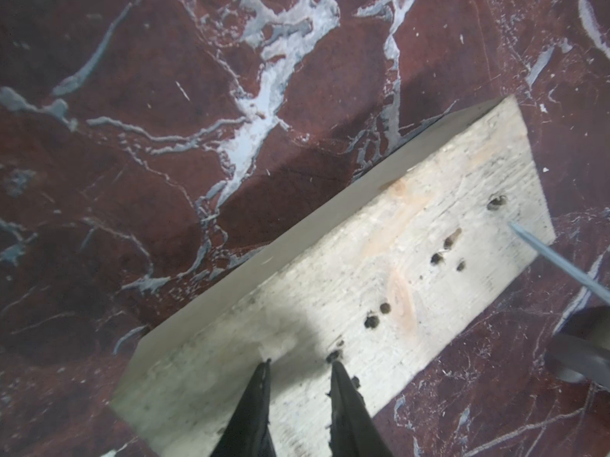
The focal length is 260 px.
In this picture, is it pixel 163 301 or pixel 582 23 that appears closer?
pixel 163 301

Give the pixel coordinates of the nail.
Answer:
(567, 269)

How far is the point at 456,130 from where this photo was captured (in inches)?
4.70

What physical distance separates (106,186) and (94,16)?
0.06 meters

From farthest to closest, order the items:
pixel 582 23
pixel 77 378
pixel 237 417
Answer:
pixel 582 23 > pixel 77 378 > pixel 237 417

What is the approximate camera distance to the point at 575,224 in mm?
209

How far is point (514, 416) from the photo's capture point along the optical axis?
0.21 metres

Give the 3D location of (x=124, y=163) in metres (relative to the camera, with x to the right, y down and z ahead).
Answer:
(-0.077, -0.026, 0.109)

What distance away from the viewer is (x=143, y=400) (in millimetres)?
86

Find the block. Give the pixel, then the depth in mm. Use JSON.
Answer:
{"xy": [369, 277], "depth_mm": 107}

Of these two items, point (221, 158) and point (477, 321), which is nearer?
point (221, 158)

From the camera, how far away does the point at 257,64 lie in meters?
0.12

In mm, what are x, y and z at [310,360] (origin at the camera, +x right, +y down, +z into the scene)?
(2, 49, 102)

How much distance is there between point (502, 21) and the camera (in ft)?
0.54

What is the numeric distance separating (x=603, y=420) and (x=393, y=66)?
1.211 feet

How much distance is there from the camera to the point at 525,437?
0.22 m

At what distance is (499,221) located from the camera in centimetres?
12.7

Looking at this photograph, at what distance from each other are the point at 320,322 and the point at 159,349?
61 millimetres
